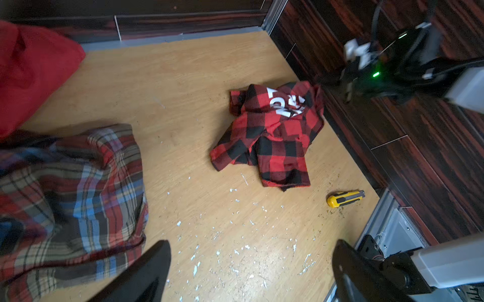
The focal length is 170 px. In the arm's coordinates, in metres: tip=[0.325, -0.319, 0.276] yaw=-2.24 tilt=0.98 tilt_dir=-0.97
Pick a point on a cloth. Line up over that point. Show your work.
Cloth: pixel (272, 133)
Going straight down, the gripper lands at: (187, 243)
Error right in the image: about 0.148 m
Error up in the image: about 0.208 m
Image right, in the arm's axes = (cos(yaw), sin(yaw)) = (cos(-2.24), sin(-2.24)) = (-0.620, -0.784)
Image up, in the arm's axes = (-sin(yaw), cos(yaw)) = (0.784, -0.620)
Move = error right * image right + error up * image up = 0.148 * (-0.620, -0.784) + 0.208 * (0.784, -0.620) = (0.071, -0.245) m
Goal = tip + move = (0.325, -0.319) + (0.071, -0.245) = (0.396, -0.564) m
Distance to move = sqrt(0.071^2 + (-0.245)^2) = 0.255 m
Lined up to begin with (within 0.02 m)? 0.255 >= 0.02, so no
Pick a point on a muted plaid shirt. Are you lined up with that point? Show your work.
Muted plaid shirt: pixel (73, 188)
Going straight down, the gripper lands at: (187, 243)
Error right in the image: about -0.151 m
Error up in the image: about 0.059 m
Image right, in the arm's axes = (cos(yaw), sin(yaw)) = (cos(-2.24), sin(-2.24)) = (-0.620, -0.784)
Image up, in the arm's axes = (-sin(yaw), cos(yaw)) = (0.784, -0.620)
Move = error right * image right + error up * image up = -0.151 * (-0.620, -0.784) + 0.059 * (0.784, -0.620) = (0.140, 0.082) m
Goal = tip + move = (0.325, -0.319) + (0.140, 0.082) = (0.465, -0.237) m
Distance to move = sqrt(0.140^2 + 0.082^2) = 0.162 m
Lined up (within 0.02 m)? 0.162 >= 0.02, so no
